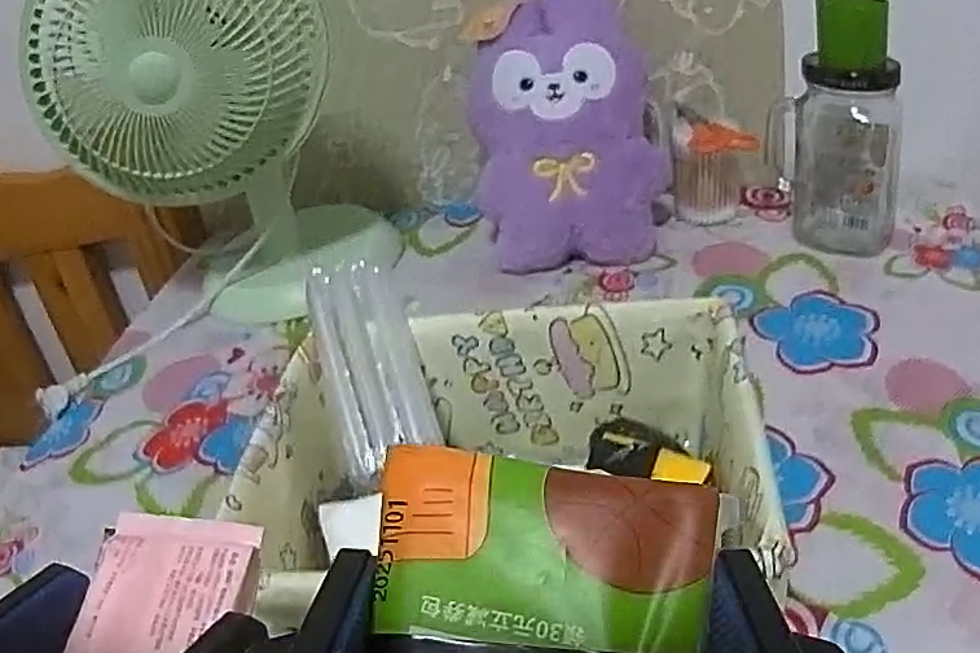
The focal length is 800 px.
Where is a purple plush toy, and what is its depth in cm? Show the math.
Pixel: (574, 179)
Edge pixels: (475, 133), (642, 118)
Apparent span = sqrt((642 - 475)^2 + (133 - 118)^2) = 168 px
Actual span ≈ 12.3 cm
Depth = focal length * actual span / apparent span = 800 * 12.3 / 168 = 58.6 cm
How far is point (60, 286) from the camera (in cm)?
76.1
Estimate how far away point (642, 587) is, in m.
0.106
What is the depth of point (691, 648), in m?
0.103
